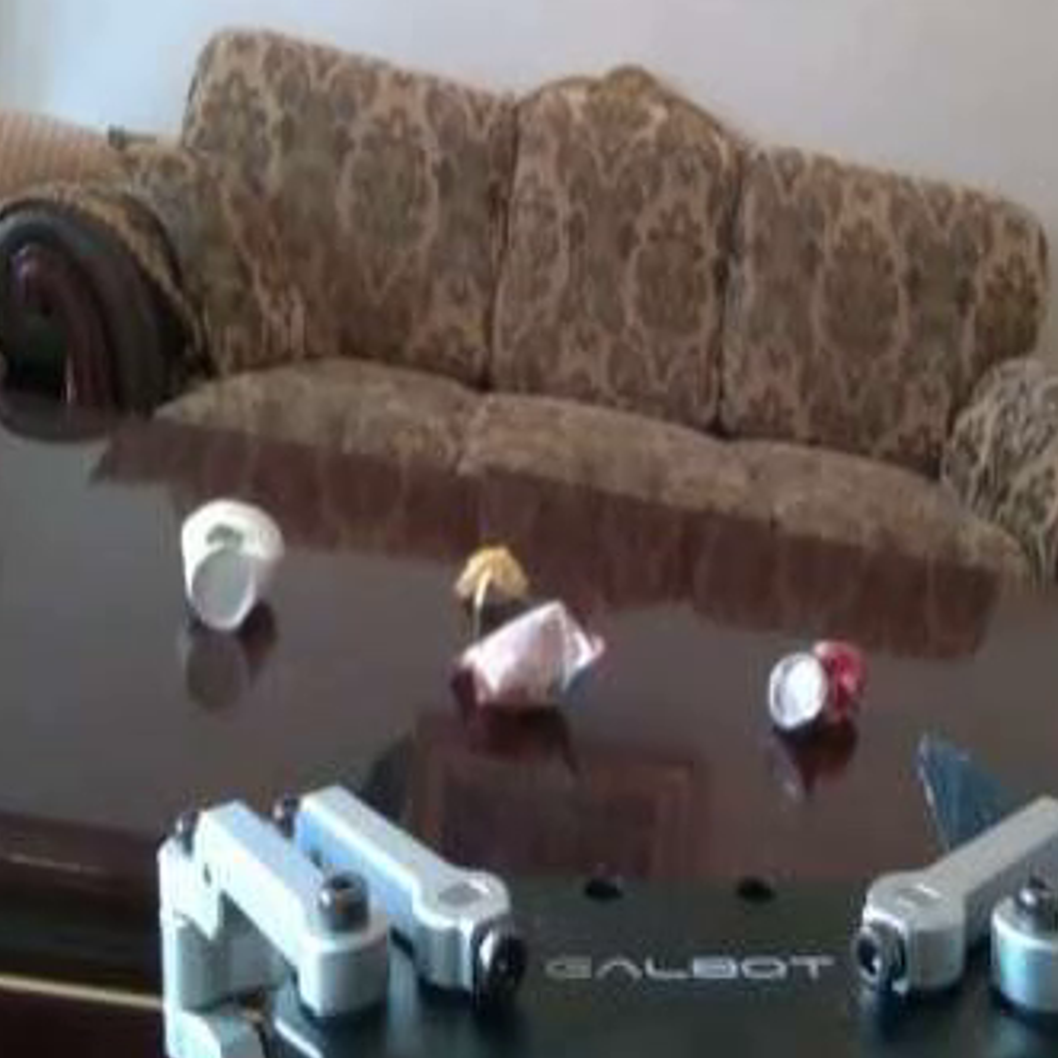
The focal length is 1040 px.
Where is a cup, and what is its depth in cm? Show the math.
Position in the image: (231, 544)
Edges: (183, 565), (276, 565)
Span in pixels = 276 - 183 = 93 px
Physical span ≈ 7.6 cm
Depth = focal length × physical span / span in pixels = 1040 × 7.6 / 93 = 85.0 cm
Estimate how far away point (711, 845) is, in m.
0.73
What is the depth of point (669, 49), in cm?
271.7
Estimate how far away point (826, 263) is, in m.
2.46
